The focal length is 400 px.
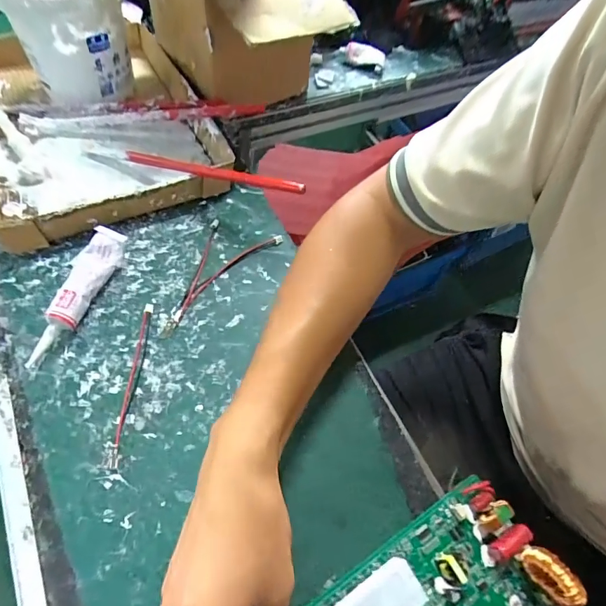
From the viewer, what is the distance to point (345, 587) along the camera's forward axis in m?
0.272

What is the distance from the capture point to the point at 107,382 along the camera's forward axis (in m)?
0.326

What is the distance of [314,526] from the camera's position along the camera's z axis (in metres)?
0.294

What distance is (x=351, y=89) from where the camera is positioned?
21.19 inches

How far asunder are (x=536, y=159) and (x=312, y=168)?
898mm

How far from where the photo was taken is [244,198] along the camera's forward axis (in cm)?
44.3

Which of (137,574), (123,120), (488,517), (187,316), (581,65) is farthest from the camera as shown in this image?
(123,120)

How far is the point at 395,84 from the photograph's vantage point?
1.846 ft

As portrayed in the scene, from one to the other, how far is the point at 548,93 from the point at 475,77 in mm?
470

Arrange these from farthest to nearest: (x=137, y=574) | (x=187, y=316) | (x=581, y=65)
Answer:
(x=187, y=316), (x=137, y=574), (x=581, y=65)

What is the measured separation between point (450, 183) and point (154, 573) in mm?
328

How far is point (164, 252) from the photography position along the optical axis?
39.6cm

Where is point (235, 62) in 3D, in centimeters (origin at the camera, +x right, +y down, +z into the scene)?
(-8.1, -28.7, 48.1)

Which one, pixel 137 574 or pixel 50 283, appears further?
pixel 50 283

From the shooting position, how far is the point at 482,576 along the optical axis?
0.282 m

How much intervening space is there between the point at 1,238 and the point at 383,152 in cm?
91.7

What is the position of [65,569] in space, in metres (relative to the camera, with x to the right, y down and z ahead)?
(-0.154, 0.173, 0.261)

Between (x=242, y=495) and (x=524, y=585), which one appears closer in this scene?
(x=242, y=495)

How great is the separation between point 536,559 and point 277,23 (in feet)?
1.727

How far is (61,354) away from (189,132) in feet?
0.989

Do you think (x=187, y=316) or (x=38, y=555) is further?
(x=187, y=316)

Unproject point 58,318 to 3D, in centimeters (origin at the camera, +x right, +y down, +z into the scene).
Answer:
(-19.8, 1.2, 32.6)

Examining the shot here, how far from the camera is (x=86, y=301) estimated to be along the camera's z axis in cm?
34.5
